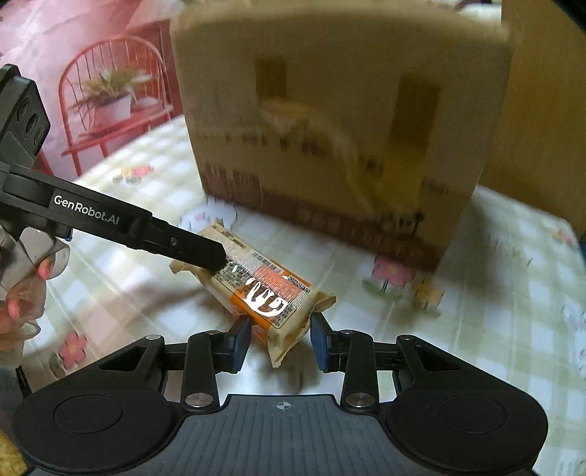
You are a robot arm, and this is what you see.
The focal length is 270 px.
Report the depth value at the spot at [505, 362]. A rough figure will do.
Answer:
roughly 7in
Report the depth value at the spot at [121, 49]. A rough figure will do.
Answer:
roughly 24in
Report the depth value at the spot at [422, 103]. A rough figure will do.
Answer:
roughly 6in
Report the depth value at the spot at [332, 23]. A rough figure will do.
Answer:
roughly 5in
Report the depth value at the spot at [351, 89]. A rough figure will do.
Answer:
roughly 6in
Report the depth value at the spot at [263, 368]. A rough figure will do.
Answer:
roughly 8in
